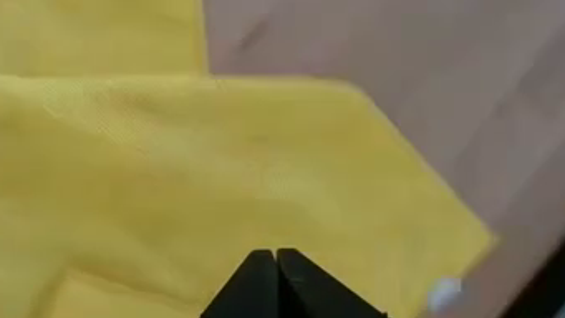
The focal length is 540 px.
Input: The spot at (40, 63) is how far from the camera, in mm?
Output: 269
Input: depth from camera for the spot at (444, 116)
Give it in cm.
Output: 32.9
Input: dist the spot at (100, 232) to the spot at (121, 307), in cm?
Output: 4.3
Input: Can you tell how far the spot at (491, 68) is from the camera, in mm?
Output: 333
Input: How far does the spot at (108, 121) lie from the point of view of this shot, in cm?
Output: 27.4
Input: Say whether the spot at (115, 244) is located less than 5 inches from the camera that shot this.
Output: no
